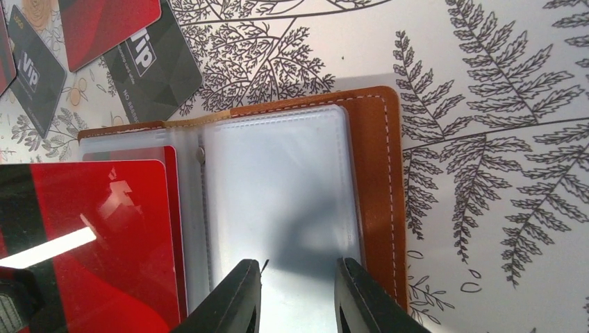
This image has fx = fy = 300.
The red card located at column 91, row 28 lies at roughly 0.16 m from the camera.
